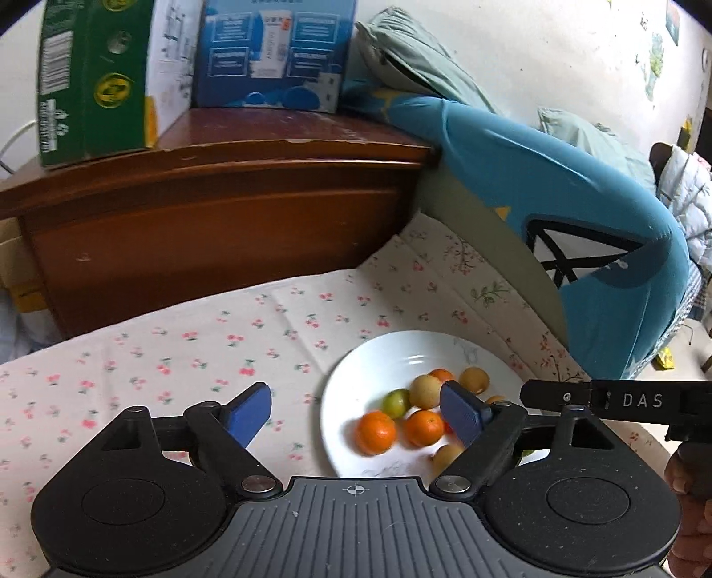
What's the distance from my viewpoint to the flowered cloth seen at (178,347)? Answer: around 10.7 inches
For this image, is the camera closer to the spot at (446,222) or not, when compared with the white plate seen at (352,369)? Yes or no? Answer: no
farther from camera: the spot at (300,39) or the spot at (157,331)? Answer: the spot at (300,39)
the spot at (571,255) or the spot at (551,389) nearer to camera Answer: the spot at (551,389)
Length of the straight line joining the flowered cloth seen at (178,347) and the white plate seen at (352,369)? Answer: around 6.3 inches
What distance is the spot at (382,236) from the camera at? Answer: around 16.2 inches
